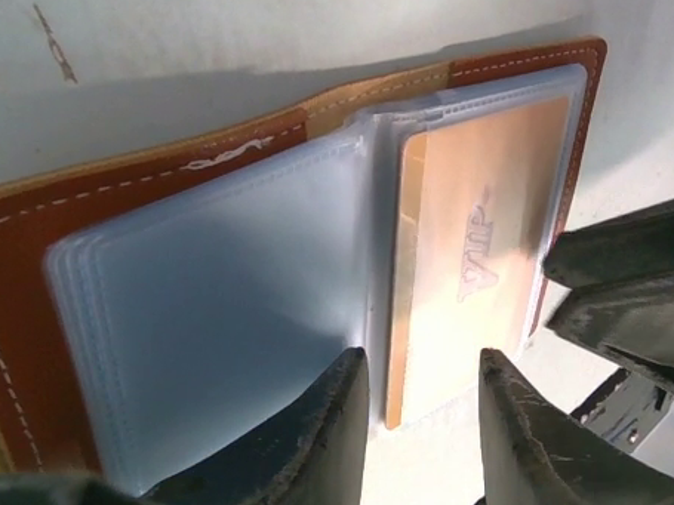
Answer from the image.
1. From the camera's point of view, is the point at 536,36 more than 40 cm away?
Options: No | Yes
No
2. Quick sanity check: the point at 77,101 more than 12 cm out from the camera?
Options: Yes | No
No
3. Find the distance between the point at 448,110 and the camera.
Options: 13 cm | 19 cm
13 cm
